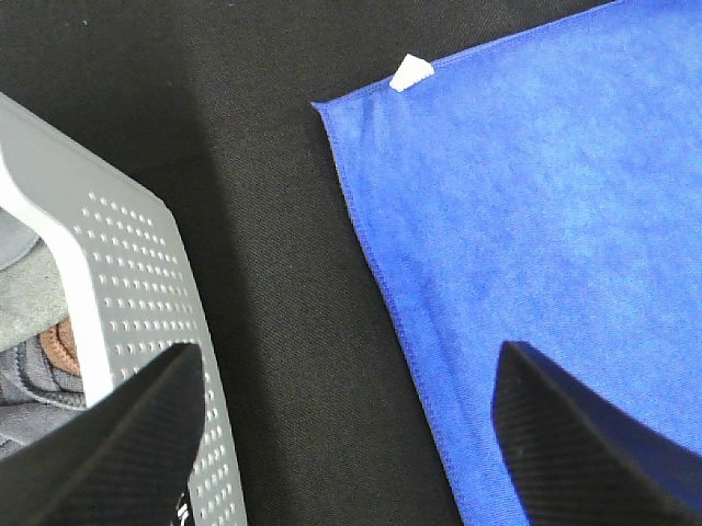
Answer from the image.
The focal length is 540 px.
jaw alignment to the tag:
4.8 cm right; 4.7 cm up.
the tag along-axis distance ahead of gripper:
28.1 cm.
